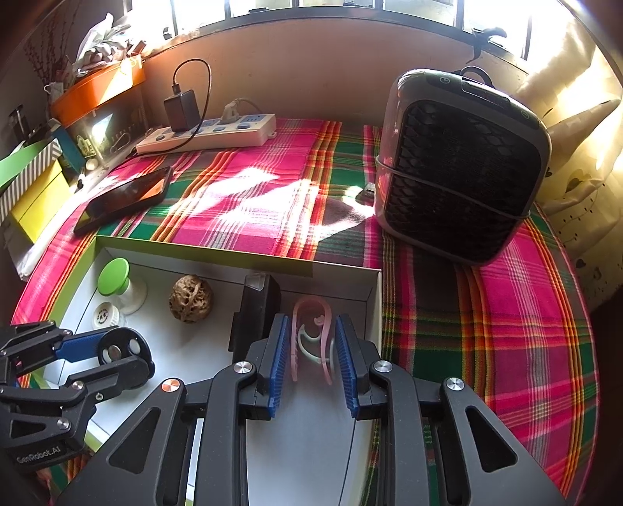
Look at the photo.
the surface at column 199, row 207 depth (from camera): 21.7 cm
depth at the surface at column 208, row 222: 20.3 cm
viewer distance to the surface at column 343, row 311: 14.6 cm
